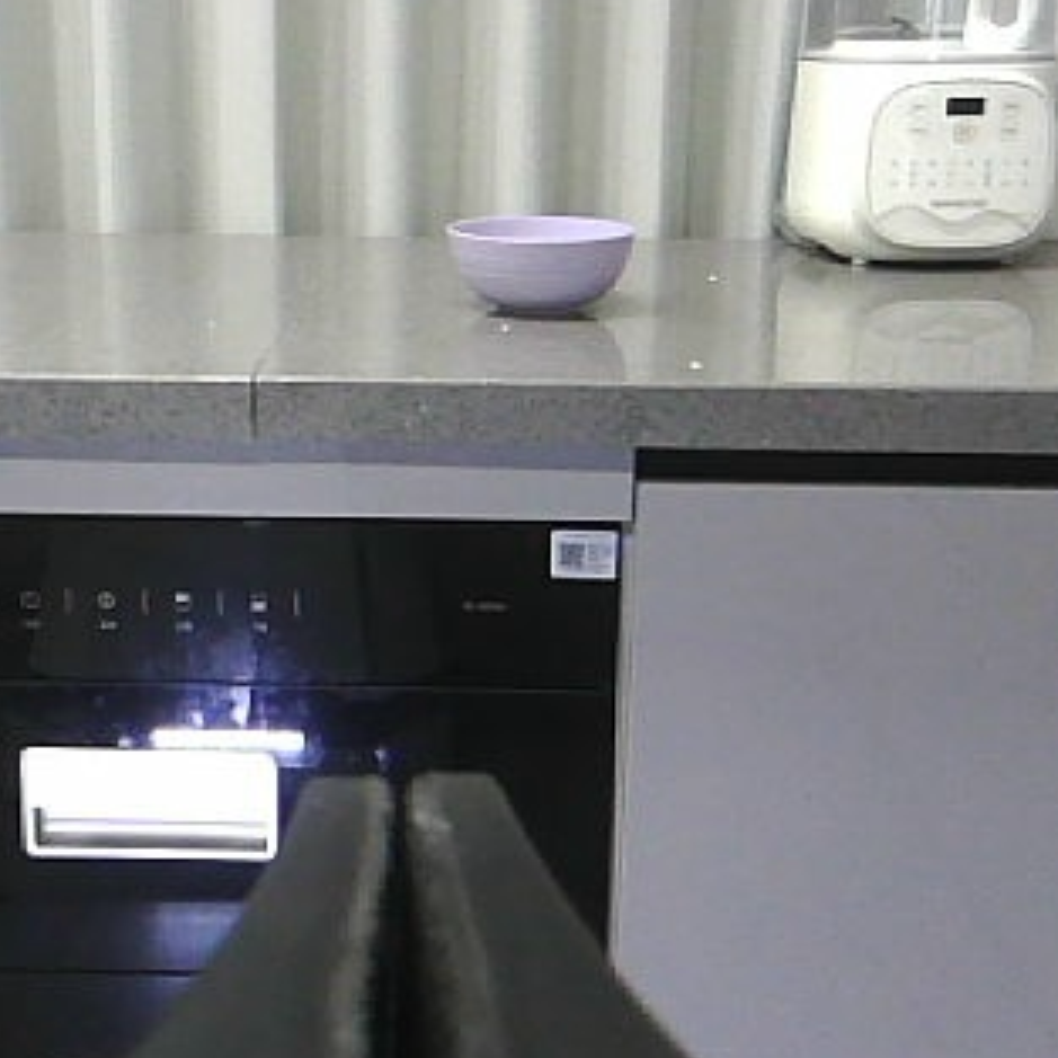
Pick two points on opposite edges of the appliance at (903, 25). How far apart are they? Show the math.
Physical size ≈ 21.8 cm
Opposite edges: (805, 19), (1051, 36)
Apparent size = sqrt((1051 - 805)^2 + (36 - 19)^2) = 247 px
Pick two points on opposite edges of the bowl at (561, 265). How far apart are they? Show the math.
Physical size ≈ 11.4 cm
Opposite edges: (458, 265), (623, 265)
Apparent size = 623 - 458 = 165 px
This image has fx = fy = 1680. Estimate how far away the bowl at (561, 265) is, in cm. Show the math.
Distance from the camera = focal length * physical size / apparent size = 1680 * 11.4 / 165 = 116.1 cm
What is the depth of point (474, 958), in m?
0.09
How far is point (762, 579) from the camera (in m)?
1.02
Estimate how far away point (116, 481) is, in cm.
101.9
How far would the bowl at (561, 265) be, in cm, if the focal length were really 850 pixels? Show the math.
Distance from the camera = focal length * physical size / apparent size = 850 * 11.4 / 165 = 58.7 cm
